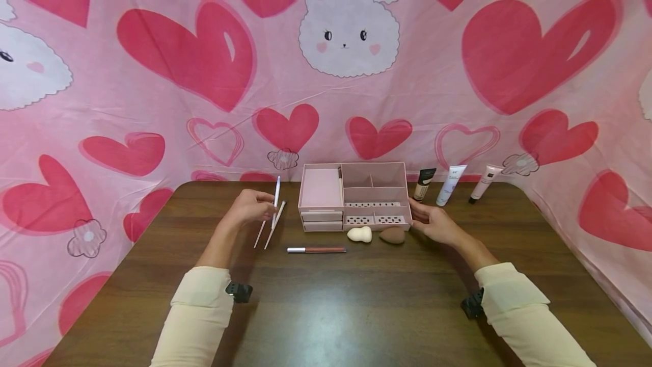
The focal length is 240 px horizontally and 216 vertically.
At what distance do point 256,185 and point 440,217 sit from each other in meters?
0.546

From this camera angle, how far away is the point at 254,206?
454 mm

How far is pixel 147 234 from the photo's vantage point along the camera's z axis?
59.5 cm

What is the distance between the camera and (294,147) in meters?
0.620

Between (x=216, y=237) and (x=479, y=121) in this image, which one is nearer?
(x=216, y=237)

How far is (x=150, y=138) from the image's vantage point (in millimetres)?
553

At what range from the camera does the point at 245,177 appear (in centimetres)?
72.1

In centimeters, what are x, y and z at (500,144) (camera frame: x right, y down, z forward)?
(42.6, -10.4, 58.0)

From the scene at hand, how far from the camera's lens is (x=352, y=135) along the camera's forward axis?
571 millimetres

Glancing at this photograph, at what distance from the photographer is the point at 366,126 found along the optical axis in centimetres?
54.6

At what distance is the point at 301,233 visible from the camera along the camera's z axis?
0.578 metres

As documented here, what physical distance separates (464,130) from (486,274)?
0.349 meters

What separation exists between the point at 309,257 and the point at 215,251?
0.211m

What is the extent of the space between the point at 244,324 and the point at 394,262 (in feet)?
1.062

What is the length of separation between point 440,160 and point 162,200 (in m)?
0.785

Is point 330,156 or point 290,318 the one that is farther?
point 330,156

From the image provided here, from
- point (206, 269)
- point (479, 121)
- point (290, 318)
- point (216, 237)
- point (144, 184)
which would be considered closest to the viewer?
point (206, 269)

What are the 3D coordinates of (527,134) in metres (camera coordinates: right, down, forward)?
(0.471, -0.124, 0.555)

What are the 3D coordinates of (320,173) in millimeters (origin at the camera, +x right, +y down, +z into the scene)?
(-15, -24, 602)

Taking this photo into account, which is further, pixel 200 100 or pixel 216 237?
pixel 200 100

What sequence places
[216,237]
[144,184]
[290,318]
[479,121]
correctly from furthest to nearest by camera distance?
[144,184], [479,121], [290,318], [216,237]

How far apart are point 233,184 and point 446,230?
1.995 feet

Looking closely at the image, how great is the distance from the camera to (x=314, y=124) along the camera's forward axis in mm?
562
